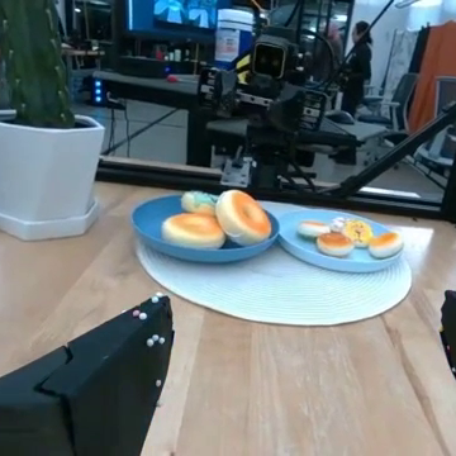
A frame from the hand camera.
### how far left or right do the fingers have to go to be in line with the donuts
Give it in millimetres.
38 left

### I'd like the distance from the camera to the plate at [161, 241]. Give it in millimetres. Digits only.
483

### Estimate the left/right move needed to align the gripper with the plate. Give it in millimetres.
134 left

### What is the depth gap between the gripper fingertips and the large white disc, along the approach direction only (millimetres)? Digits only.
309

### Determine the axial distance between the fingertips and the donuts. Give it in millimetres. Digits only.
406

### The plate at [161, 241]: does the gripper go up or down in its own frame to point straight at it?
down

